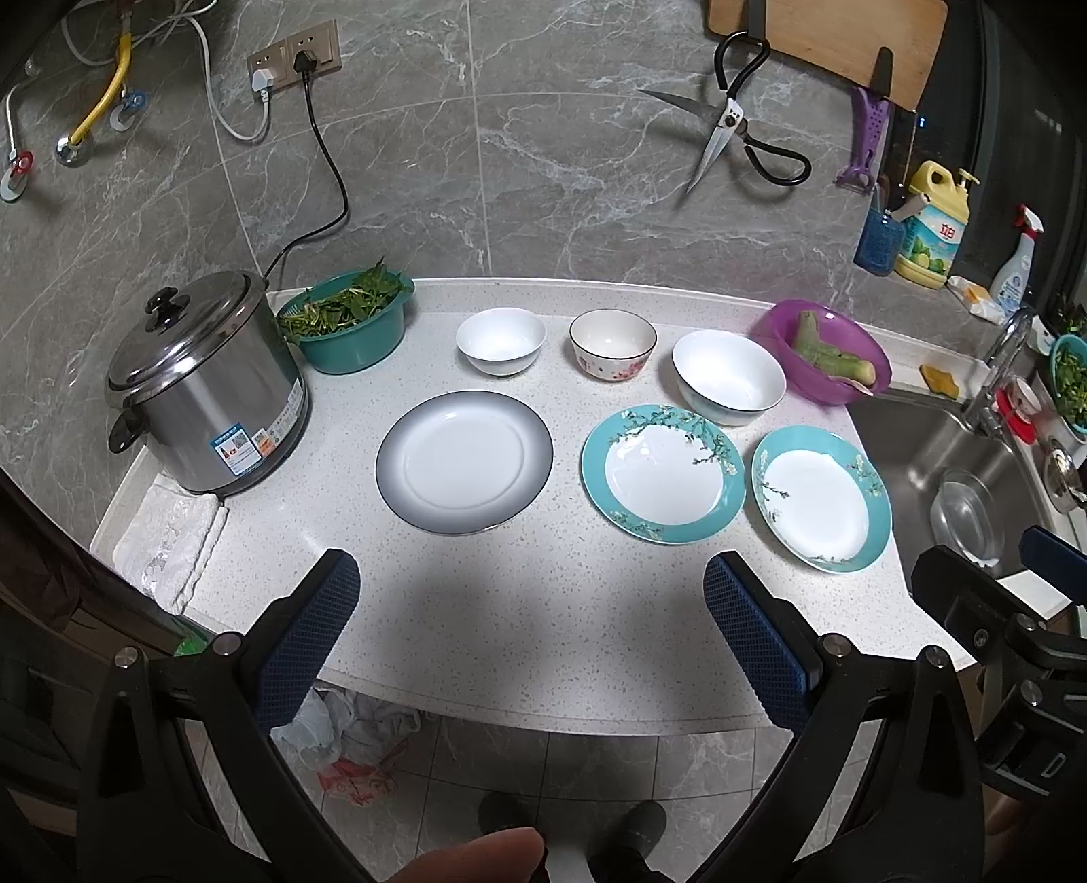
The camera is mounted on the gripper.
[request] For my depth test, please say which of the large white bowl @ (730,378) and the teal floral plate @ (662,470) is the farther object.
[reply] large white bowl
[request] How wide does the hand have to open to take the small white bowl @ (500,341) in cm? A rough figure will do. Leave out the unit.
[reply] 11
[request] Please report the distance between the lens and the steel rice cooker @ (205,378). (Unit: cm) A rough figure will do. Leave out the unit.
[reply] 33
[request] Determine the distance from the teal floral plate @ (662,470) to the small white bowl @ (500,341). (Unit: cm) A rough figure will do. Leave out the unit.
[reply] 28
